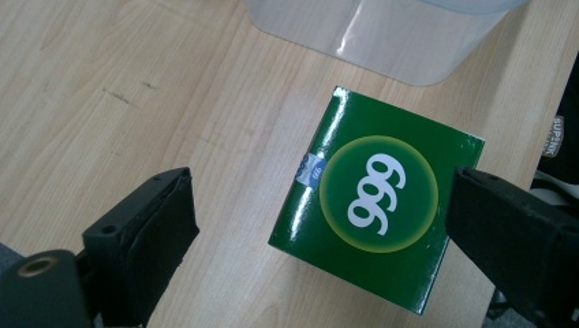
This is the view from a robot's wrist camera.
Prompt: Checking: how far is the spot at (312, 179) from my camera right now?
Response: 5.7 inches

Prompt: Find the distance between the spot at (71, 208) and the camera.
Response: 9.6 inches

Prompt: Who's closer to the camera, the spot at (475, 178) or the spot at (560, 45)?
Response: The spot at (475, 178)

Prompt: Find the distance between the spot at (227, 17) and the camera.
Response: 10.2 inches

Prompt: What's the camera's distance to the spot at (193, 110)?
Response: 9.7 inches

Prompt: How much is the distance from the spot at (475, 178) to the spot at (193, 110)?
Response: 8.5 inches

